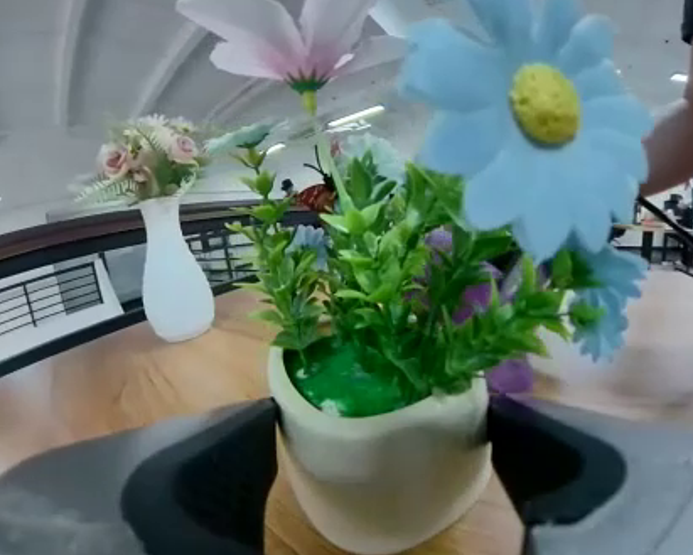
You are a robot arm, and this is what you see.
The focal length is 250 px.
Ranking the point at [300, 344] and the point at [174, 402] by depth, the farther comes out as the point at [174, 402].
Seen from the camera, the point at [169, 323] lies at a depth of 32 centimeters.
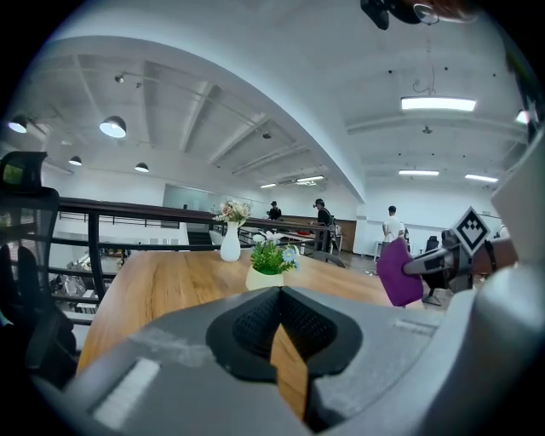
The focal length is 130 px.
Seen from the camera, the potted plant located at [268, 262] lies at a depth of 37 centimeters.
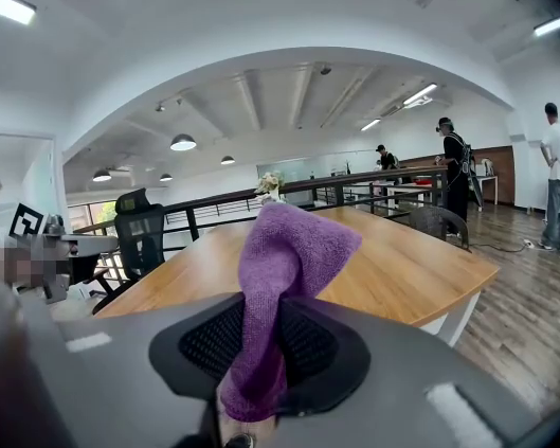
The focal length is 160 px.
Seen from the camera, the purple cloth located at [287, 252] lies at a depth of 11 centimeters.
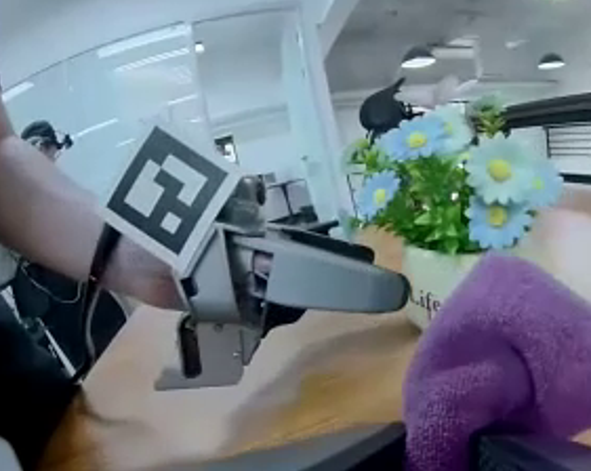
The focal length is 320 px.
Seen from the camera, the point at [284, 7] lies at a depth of 265 centimeters.
